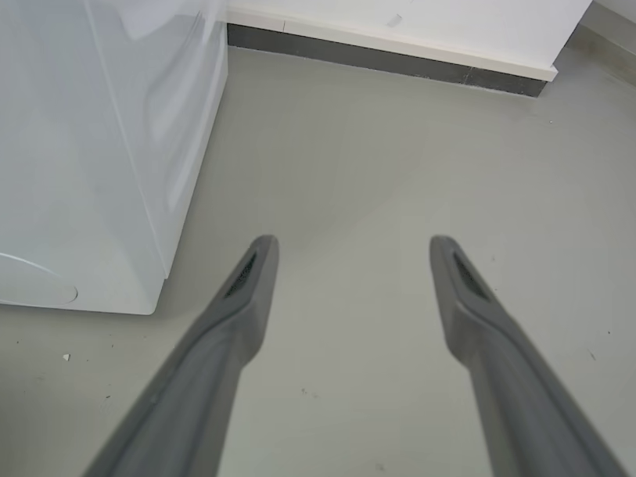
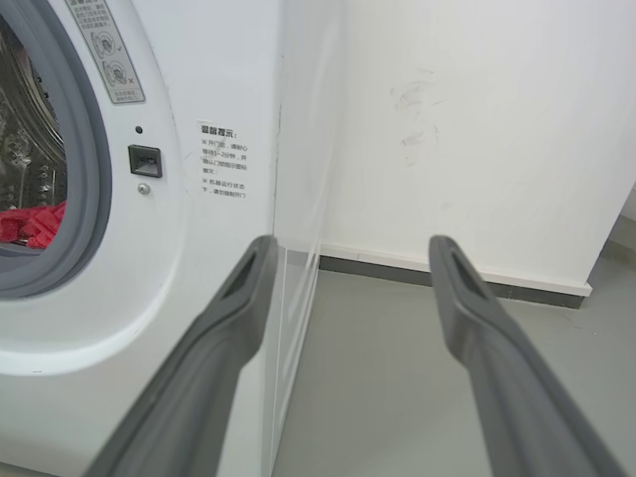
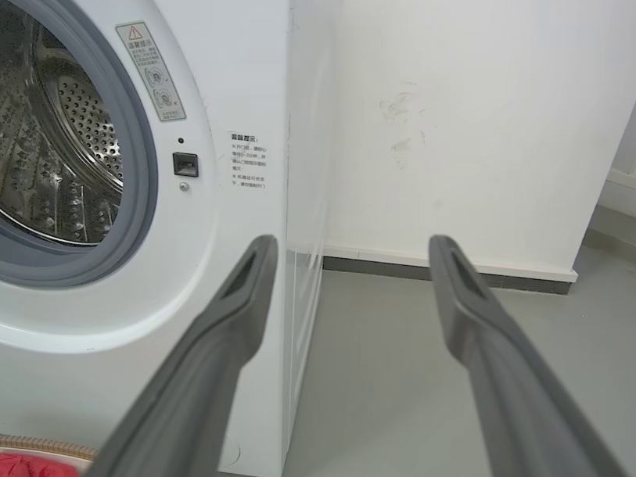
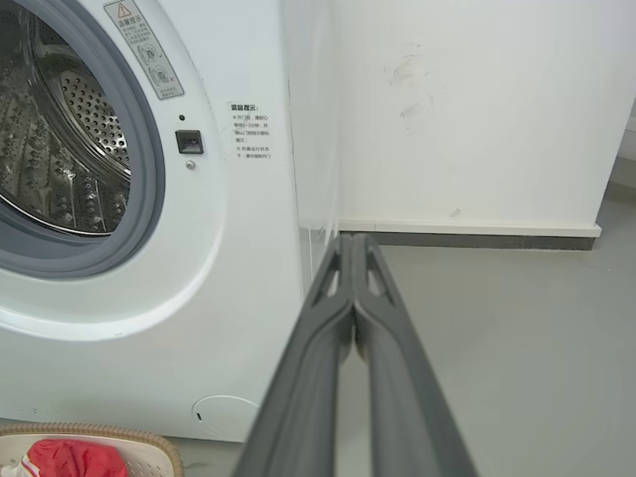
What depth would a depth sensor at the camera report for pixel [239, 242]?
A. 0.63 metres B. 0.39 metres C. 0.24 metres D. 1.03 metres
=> B
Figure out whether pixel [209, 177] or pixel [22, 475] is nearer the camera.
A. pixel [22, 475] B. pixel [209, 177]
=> B
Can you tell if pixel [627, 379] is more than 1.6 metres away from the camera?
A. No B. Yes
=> A
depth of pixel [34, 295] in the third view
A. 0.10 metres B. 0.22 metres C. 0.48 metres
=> C
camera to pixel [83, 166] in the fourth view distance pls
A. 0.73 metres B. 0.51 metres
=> A
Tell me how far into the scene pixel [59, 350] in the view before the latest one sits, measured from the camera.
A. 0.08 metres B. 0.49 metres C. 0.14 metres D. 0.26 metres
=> B
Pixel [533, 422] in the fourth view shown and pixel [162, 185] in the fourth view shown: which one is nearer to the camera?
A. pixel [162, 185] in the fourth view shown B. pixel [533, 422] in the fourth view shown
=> A
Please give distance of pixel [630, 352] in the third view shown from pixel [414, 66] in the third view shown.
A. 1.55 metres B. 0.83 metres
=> B
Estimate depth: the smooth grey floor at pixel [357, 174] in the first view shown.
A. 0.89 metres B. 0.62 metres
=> B
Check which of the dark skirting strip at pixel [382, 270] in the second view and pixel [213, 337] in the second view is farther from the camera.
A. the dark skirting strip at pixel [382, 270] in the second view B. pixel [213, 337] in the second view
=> A
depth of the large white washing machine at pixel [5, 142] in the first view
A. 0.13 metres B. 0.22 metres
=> B
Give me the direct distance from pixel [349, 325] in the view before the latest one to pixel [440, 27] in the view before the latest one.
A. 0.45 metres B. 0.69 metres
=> B
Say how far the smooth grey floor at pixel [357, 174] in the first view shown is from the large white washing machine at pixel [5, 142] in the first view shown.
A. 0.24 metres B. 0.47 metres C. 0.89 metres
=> B
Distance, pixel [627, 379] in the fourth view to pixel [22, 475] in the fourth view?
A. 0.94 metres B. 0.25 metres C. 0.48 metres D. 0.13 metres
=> A
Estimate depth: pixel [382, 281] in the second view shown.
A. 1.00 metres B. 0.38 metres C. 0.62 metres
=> A
